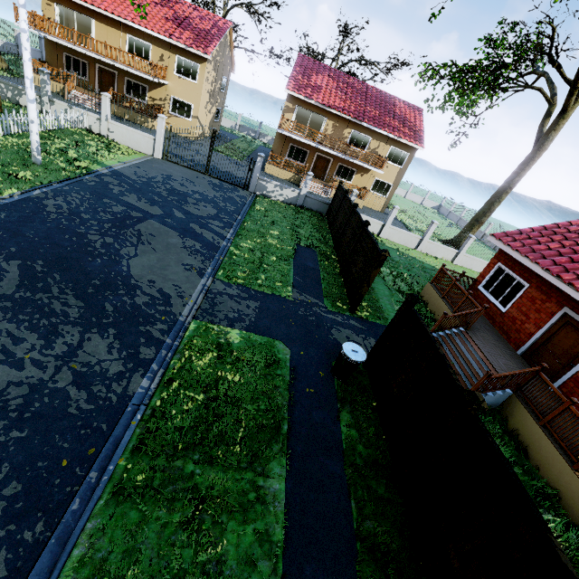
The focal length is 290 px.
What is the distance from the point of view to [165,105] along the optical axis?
26047mm

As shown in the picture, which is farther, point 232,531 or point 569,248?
point 569,248

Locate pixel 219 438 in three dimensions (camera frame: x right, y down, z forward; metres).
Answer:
(-1.31, 2.77, 5.39)

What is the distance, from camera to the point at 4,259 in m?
7.26

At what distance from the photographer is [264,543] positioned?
4.32 metres

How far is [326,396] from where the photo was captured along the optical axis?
7.04 m

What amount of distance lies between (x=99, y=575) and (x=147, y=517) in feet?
2.33

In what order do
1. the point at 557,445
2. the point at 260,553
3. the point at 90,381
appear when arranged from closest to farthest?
the point at 260,553 → the point at 90,381 → the point at 557,445

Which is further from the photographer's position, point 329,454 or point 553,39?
point 553,39

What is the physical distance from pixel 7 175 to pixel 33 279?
6270 mm

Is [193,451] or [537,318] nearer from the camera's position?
[193,451]

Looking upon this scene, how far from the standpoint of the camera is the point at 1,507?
3781mm

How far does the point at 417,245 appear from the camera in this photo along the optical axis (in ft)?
70.9

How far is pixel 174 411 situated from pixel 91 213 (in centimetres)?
859

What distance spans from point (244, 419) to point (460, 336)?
28.7 ft

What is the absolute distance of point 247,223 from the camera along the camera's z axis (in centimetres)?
1461

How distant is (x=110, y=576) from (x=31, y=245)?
8.14 metres

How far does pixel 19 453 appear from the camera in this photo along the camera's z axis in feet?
14.0

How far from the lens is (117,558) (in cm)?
375

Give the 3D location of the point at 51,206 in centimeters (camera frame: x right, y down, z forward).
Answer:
(-816, -283, 991)

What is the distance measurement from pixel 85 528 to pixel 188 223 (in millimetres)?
10694

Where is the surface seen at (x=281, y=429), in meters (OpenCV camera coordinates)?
(-0.16, 2.87, 5.94)

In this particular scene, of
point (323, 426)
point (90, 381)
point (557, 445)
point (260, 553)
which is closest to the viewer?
point (260, 553)
